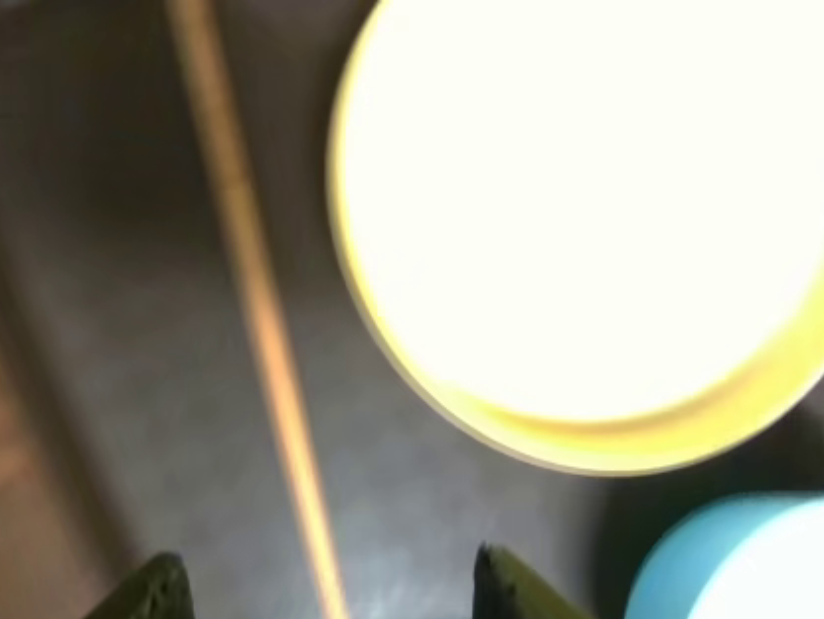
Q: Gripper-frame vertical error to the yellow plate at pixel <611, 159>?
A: up by 3.7 centimeters
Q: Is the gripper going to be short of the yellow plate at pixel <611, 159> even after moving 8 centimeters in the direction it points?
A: yep
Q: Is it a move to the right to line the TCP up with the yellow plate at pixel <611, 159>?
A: yep
